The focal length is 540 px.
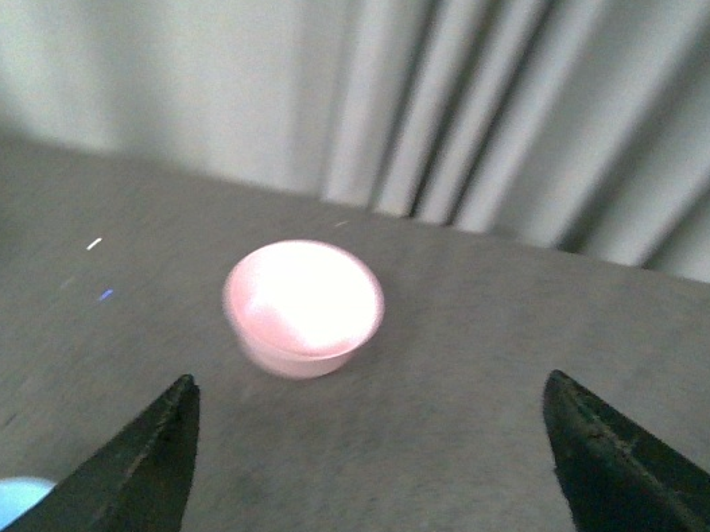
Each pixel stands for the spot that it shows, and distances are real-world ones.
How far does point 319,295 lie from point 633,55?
32.6cm

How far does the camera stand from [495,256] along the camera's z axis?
57.3 centimetres

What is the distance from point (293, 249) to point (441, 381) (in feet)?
0.545

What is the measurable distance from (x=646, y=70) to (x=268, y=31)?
317 millimetres

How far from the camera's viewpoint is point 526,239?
603 mm

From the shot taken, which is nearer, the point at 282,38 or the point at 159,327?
the point at 159,327

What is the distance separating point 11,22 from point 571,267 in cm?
60.5

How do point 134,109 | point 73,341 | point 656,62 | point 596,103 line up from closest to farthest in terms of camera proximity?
point 73,341 < point 656,62 < point 596,103 < point 134,109

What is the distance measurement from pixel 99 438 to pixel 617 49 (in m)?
0.499

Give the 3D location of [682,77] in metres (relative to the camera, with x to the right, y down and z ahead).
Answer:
(0.282, -0.163, 0.473)

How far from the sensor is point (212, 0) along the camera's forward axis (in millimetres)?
451

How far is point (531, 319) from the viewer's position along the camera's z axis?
1.694 feet

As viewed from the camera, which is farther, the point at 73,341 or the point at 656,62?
the point at 656,62

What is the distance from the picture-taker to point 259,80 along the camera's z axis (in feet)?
1.624

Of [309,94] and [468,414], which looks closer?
[468,414]

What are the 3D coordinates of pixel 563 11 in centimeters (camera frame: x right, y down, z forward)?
(15.7, -19.2, 40.9)

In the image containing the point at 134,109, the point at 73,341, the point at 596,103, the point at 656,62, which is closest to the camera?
the point at 73,341

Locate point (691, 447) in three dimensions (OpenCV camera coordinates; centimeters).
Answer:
(27.4, 14.9, 44.7)

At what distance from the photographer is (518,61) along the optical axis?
0.454 m

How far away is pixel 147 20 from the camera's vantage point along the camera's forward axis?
476 mm

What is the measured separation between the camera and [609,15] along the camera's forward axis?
43.1 centimetres

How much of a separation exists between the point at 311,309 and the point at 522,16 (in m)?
0.287

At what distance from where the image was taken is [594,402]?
3.45 inches
